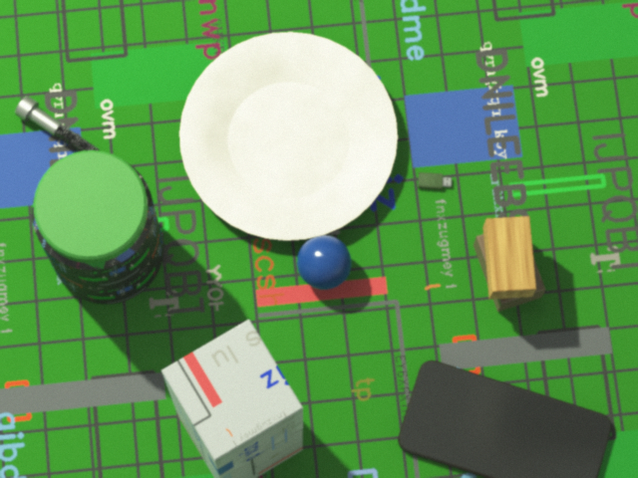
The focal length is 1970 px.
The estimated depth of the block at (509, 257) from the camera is 1.5 m.
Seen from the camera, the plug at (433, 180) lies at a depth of 1.6 m.
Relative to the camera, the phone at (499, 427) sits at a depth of 1.5 m.
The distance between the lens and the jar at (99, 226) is 1.4 m.
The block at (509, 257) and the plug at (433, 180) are 0.1 m apart.
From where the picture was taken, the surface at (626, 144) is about 1.6 m away.
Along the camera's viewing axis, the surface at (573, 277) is 1.6 m out.
